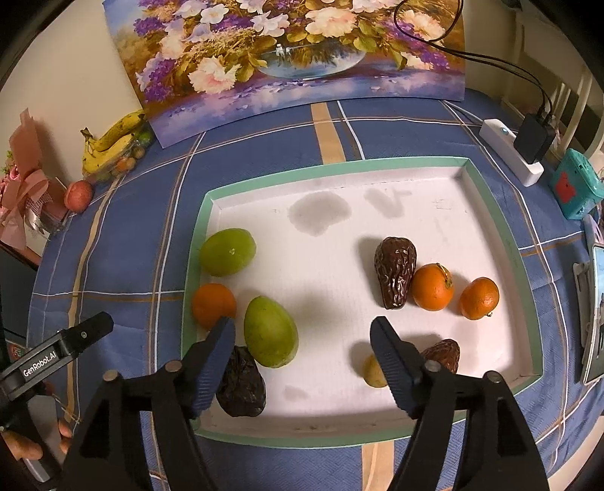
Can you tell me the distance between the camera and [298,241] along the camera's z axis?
0.211 meters

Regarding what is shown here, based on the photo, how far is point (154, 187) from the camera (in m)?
0.299

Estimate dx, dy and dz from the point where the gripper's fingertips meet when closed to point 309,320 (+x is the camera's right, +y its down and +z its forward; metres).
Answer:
(0.006, 0.012, 0.050)

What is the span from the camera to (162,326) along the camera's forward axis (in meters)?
0.201

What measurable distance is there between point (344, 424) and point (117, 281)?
31.2 cm

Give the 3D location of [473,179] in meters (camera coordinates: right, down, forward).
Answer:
(0.183, -0.085, 0.185)

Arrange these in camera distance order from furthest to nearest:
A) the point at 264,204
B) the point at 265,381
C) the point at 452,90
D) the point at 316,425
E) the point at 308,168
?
the point at 452,90 → the point at 264,204 → the point at 308,168 → the point at 265,381 → the point at 316,425

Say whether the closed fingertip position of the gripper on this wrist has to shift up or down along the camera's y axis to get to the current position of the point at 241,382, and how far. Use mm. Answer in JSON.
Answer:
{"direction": "down", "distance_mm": 49}

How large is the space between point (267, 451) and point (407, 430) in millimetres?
110

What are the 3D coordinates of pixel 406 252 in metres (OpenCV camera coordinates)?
(0.077, -0.005, 0.157)

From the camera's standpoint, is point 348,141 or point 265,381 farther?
point 348,141

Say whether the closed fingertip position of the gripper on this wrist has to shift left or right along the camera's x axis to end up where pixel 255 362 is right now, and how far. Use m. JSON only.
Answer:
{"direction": "left", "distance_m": 0.037}

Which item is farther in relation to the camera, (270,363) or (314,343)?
(314,343)

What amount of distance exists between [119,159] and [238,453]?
523 millimetres

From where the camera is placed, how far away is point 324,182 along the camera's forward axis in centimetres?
22.4

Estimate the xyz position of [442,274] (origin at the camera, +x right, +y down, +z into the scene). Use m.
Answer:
(0.101, 0.010, 0.142)

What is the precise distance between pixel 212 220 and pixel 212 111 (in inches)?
9.24

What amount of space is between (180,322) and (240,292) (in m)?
0.073

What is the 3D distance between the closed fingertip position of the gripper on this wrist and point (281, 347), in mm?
29

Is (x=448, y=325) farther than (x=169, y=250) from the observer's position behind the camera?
No

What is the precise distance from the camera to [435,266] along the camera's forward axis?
0.147m

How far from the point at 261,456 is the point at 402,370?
15.3cm

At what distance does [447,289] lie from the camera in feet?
0.458

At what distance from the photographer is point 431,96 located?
0.283 m

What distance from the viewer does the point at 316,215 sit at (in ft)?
0.717

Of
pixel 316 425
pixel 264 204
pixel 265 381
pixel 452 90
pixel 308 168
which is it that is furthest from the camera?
pixel 452 90

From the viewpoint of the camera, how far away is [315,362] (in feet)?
0.538
